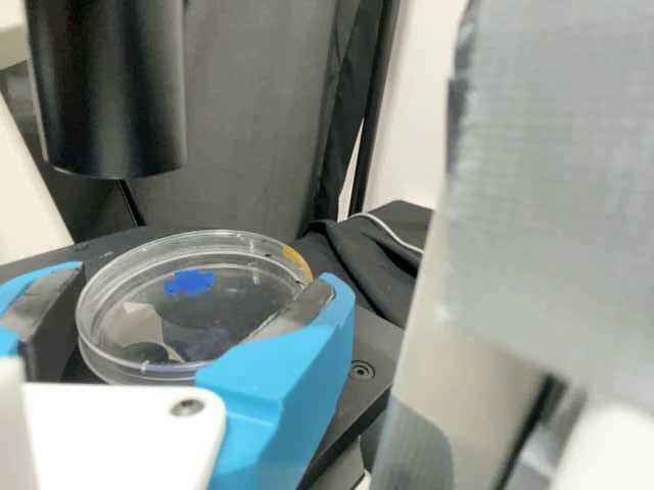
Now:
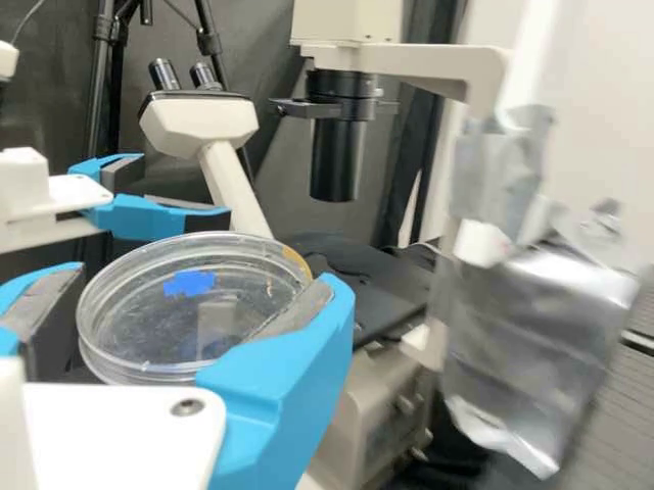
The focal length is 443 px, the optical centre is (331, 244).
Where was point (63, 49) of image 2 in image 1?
out of view
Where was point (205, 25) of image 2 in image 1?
out of view
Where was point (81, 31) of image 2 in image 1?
out of view
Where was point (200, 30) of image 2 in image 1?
out of view
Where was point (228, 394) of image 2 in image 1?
on the gripper
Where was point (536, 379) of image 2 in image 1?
out of view
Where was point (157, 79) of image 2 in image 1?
out of view
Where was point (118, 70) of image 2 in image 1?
out of view
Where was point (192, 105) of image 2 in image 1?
out of view
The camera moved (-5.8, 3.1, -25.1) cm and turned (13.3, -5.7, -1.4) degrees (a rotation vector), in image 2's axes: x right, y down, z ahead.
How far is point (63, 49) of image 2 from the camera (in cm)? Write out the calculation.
Match in image 1: out of view, so can't triangulate
Depth: about 75.1 cm
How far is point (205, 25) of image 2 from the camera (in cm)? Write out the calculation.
Match in image 1: out of view, so can't triangulate
Depth: about 74.6 cm
